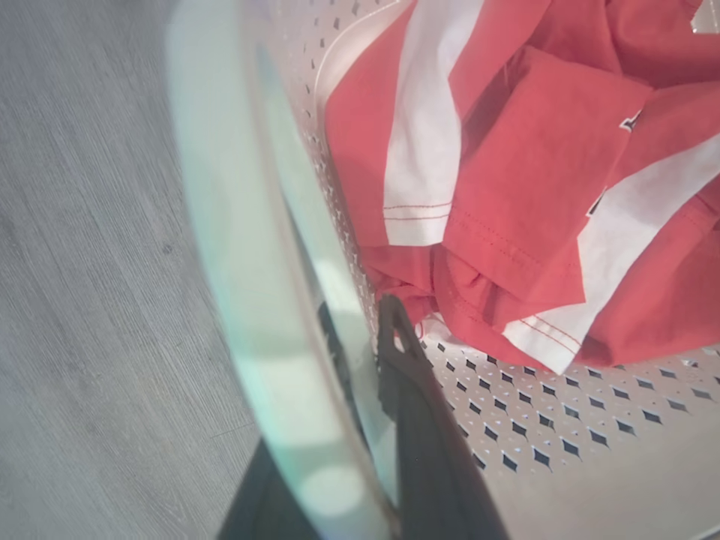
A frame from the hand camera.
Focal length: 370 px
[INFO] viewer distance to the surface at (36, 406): 44.2 centimetres
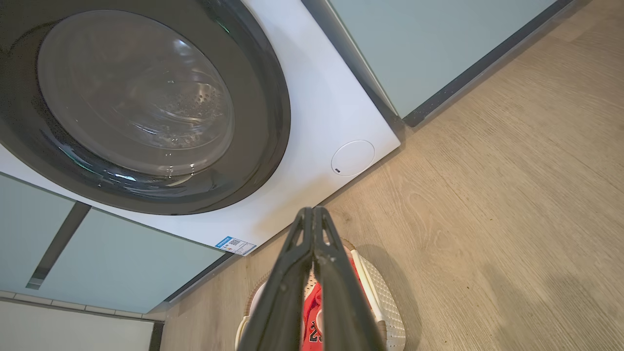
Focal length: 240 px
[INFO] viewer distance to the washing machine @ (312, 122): 49.9 centimetres
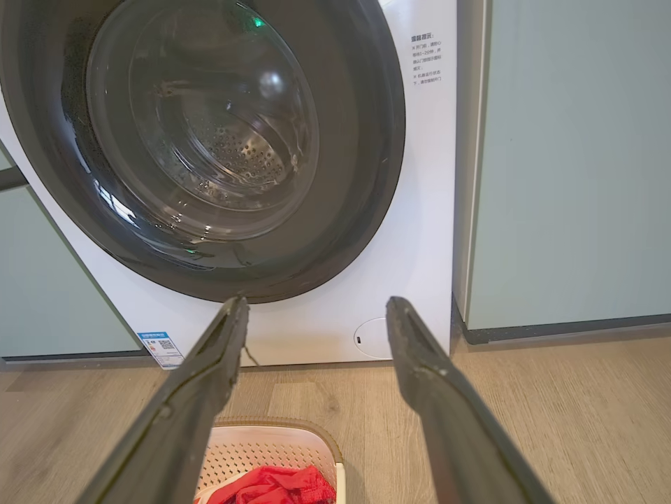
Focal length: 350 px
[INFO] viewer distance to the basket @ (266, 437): 44.8 centimetres
